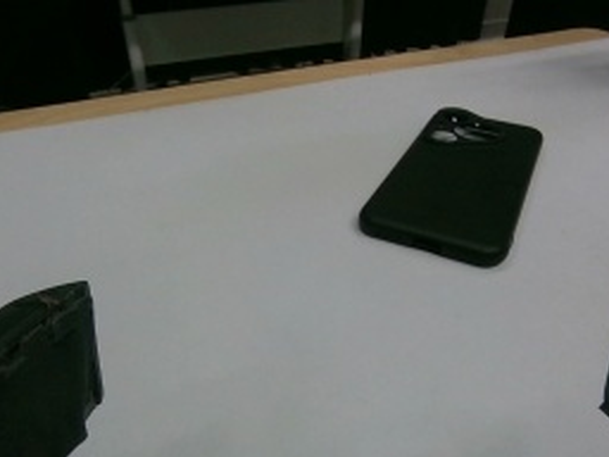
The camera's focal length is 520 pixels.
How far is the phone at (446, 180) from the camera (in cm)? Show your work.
Real size ≈ 7.4 cm
Edge pixels: (395, 166), (521, 201)
Size in the image = sqrt((521 - 395)^2 + (201 - 166)^2) = 131 px
Depth = focal length * real size / size in the image = 520 * 7.4 / 131 = 29.4 cm
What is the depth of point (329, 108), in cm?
40.5
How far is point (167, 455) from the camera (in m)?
0.17
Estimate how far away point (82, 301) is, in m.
0.08
